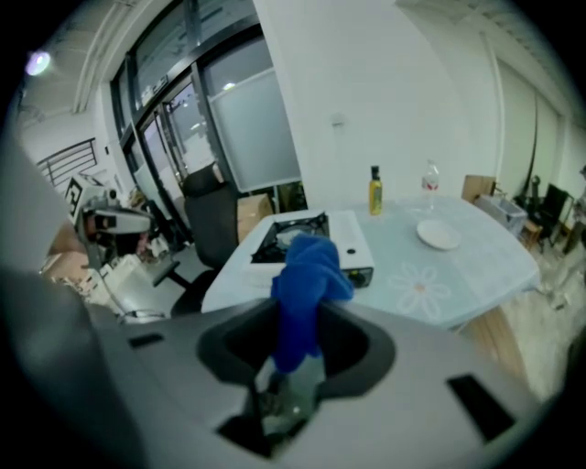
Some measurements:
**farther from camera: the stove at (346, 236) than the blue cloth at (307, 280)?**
Yep.

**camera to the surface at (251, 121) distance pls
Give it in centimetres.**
Roughly 125.3 cm.

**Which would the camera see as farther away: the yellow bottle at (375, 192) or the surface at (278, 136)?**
The surface at (278, 136).

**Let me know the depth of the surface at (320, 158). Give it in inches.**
Roughly 42.1 in.

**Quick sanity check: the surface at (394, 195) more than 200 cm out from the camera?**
Nope.

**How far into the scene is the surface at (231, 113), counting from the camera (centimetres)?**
Roughly 121.4 cm.

